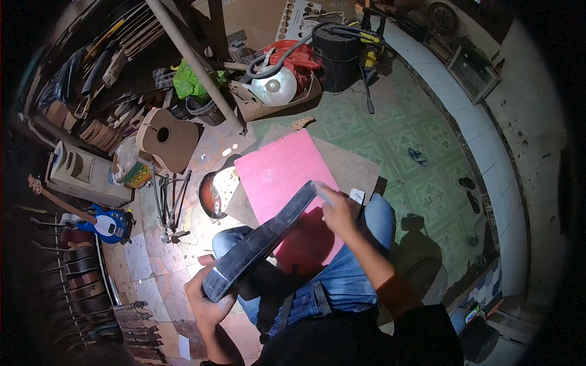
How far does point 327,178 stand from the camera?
70.7 cm

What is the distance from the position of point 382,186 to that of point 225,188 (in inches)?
38.42

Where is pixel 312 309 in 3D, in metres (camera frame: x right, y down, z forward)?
(0.071, 0.315, 0.426)

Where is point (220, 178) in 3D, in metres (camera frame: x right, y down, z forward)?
(-0.425, -0.084, 1.155)

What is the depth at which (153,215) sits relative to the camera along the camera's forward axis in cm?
123.7

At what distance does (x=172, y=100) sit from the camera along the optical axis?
3.657ft

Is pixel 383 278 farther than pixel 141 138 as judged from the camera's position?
No

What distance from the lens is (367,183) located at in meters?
0.688

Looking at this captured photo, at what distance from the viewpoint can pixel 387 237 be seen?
1.720 feet

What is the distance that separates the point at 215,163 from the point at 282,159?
0.693 metres

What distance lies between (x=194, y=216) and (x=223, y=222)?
0.240 metres

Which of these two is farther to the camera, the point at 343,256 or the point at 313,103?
the point at 313,103

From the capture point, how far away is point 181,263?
1.109m

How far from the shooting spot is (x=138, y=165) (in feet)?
3.461

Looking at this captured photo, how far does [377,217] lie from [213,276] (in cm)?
50.3

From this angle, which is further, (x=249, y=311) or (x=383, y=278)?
(x=249, y=311)

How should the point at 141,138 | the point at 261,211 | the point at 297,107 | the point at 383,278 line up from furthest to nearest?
the point at 297,107, the point at 141,138, the point at 261,211, the point at 383,278

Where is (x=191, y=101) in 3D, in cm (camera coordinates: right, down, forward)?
(-69.7, -66.4, 113.6)

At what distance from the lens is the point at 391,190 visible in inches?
41.46

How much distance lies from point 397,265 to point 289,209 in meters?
0.960

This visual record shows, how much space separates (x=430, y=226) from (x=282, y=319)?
1.128m

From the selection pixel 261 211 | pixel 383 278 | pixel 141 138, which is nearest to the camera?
pixel 383 278

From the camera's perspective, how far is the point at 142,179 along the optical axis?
47.35 inches
